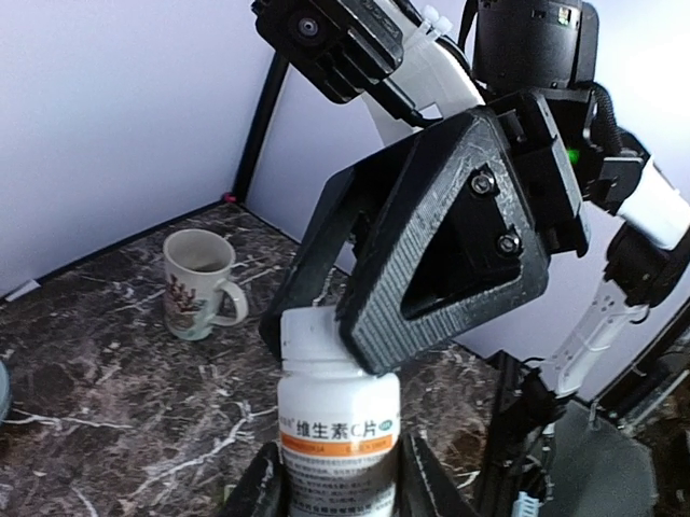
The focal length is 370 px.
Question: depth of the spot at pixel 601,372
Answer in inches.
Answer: about 25.7 in

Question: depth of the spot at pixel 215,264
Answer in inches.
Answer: about 19.0 in

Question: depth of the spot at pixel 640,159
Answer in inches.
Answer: about 6.9 in

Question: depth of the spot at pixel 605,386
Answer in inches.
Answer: about 25.8 in

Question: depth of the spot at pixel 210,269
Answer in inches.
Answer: about 19.2 in

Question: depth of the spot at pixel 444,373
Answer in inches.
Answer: about 25.0 in

